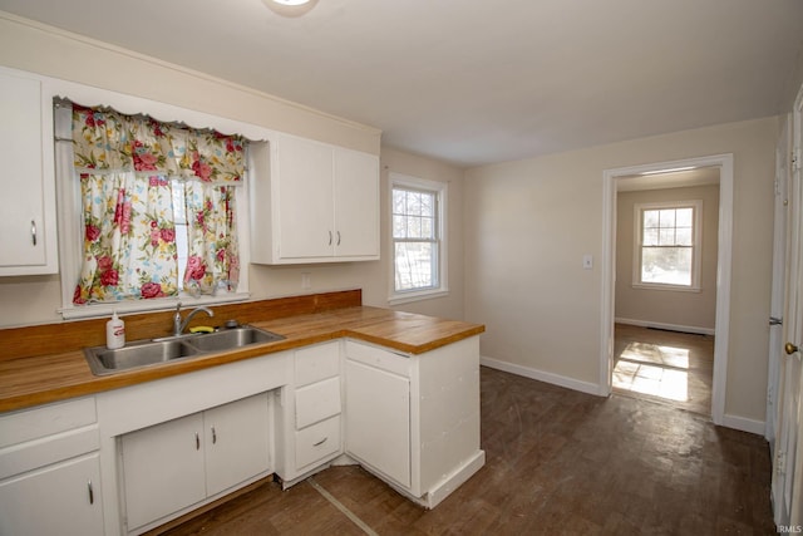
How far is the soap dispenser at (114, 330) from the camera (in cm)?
182.5
